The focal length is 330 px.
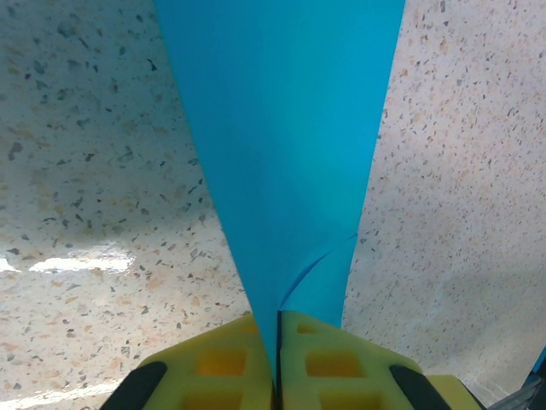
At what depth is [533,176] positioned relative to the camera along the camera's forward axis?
256mm

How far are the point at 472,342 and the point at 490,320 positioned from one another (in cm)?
2.9

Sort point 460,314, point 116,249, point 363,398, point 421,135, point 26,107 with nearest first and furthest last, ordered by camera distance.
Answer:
point 363,398 → point 26,107 → point 116,249 → point 421,135 → point 460,314

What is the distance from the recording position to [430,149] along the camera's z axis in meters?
0.177

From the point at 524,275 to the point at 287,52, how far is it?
34.8 centimetres

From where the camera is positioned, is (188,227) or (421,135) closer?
(188,227)

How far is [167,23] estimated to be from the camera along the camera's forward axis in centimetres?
9.2

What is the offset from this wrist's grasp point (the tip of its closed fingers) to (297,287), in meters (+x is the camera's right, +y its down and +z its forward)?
(0.009, 0.001, 0.049)

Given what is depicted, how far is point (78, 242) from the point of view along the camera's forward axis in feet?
0.337

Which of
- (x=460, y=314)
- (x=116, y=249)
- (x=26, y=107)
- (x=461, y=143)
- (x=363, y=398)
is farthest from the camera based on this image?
(x=460, y=314)

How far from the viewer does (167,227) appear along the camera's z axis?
0.380ft

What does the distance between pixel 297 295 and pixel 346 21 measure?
10.9 centimetres

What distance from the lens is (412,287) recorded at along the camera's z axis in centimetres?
22.0

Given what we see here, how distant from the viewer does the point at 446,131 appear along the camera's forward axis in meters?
0.178

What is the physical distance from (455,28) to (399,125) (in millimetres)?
51

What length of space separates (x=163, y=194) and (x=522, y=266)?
13.75 inches

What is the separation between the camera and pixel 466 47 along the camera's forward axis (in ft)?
0.532

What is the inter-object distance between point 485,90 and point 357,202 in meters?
0.104

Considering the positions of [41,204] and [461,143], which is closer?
[41,204]

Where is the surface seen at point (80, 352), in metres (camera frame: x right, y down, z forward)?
(-0.068, 0.052, 0.116)

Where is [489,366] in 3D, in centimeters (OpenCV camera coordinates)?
(24.9, 18.7, 37.8)

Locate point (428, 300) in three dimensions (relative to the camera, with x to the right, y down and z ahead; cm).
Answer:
(11.3, 6.9, 23.9)

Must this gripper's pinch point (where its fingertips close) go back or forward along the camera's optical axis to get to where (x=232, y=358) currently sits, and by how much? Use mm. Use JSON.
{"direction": "back", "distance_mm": 23}

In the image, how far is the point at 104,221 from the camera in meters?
0.104

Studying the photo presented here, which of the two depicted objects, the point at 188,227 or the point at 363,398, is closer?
the point at 363,398

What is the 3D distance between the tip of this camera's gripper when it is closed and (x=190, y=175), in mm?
57

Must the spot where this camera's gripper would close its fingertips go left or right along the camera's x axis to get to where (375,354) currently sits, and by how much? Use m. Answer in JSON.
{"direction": "right", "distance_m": 0.019}
